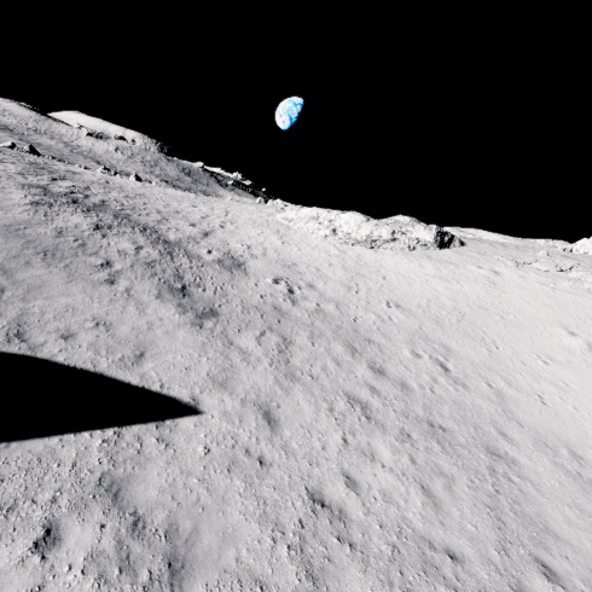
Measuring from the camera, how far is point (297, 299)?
715 inches

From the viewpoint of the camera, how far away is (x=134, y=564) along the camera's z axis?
5.96m

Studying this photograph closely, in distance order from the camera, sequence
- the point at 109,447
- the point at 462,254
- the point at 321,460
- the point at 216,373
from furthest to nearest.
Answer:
the point at 462,254
the point at 216,373
the point at 321,460
the point at 109,447

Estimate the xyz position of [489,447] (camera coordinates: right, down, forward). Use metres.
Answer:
(5.54, 4.31, 11.43)

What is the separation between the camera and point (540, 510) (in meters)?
9.66

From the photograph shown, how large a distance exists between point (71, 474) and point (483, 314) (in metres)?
19.2

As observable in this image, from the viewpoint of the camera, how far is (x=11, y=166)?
93.3 ft

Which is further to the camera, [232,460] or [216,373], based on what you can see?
[216,373]

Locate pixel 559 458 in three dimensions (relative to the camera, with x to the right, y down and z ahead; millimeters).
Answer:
(7616, 4664, 11611)

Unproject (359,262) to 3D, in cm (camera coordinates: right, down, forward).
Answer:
(426, -229, 2612)

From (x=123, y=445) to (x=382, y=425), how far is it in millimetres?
6832

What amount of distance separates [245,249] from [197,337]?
39.8 ft

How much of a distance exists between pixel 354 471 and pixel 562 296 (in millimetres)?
20295

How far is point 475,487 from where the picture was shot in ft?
32.3

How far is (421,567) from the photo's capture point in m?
7.51

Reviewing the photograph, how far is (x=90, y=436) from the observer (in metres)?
7.83

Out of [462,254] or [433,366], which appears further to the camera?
[462,254]

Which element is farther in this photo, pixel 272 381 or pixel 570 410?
pixel 570 410

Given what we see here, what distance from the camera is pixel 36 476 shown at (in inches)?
264

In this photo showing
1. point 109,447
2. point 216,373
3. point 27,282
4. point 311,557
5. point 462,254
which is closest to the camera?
point 311,557

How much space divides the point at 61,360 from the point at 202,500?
16.9 ft

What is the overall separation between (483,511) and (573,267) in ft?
80.1

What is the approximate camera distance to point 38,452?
7.14 m
